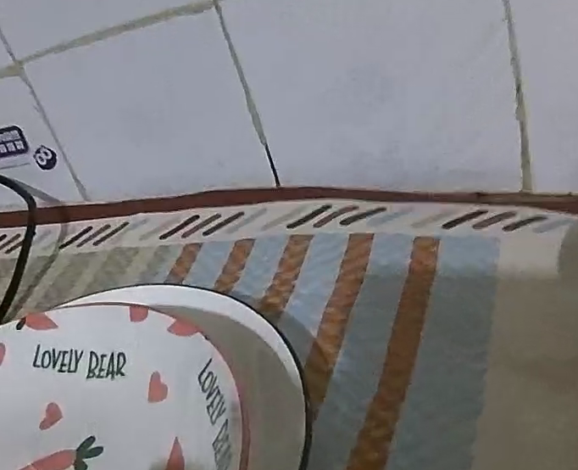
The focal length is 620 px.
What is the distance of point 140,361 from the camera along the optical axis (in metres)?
0.203

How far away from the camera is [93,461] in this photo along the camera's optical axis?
7.37 inches

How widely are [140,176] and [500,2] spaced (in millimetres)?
265

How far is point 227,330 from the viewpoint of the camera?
0.247 metres

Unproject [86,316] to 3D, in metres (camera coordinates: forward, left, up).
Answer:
(0.222, 0.074, -0.029)

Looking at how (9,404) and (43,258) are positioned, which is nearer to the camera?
(9,404)

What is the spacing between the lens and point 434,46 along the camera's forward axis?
321 mm

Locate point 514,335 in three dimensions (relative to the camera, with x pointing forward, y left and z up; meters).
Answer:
(0.251, -0.095, -0.038)

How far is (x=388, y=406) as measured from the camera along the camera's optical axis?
23.5 cm

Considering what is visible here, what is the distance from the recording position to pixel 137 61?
378 mm

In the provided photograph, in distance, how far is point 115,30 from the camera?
0.368 m

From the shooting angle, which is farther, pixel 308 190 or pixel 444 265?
pixel 308 190

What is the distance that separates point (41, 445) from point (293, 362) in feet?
0.310

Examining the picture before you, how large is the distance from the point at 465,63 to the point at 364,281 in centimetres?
13.0

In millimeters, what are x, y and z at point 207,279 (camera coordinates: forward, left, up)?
(341, 44, -24)

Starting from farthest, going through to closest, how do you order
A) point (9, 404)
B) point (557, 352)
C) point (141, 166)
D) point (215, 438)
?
point (141, 166), point (557, 352), point (9, 404), point (215, 438)

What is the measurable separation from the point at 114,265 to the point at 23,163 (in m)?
0.140

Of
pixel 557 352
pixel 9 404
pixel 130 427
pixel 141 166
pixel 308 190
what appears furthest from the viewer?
pixel 141 166

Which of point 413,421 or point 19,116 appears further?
point 19,116

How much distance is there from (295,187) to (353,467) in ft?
0.719

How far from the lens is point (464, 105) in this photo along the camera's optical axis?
1.098ft

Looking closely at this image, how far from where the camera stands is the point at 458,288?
284 mm

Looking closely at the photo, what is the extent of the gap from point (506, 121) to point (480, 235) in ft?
0.228
